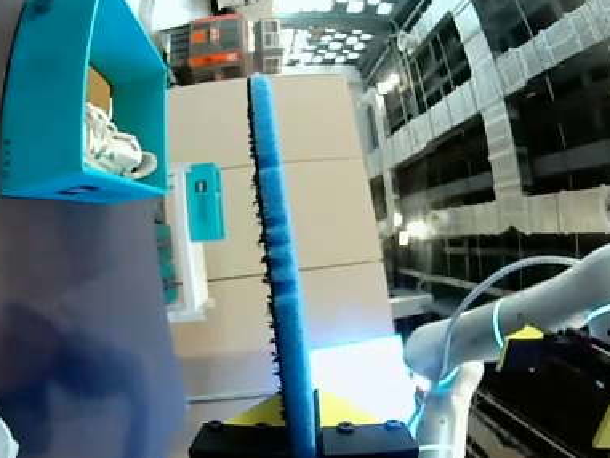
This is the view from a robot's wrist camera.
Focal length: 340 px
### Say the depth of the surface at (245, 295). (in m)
The camera is 2.207 m from the surface at (245, 295).

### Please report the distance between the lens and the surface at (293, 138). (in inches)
That's 97.1 in.

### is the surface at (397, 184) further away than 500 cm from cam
yes

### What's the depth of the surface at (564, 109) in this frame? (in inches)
Approximately 120.1 in.

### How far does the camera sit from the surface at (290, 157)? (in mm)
Approximately 2431 mm.

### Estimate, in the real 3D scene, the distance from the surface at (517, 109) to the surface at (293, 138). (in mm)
3493 mm or so.

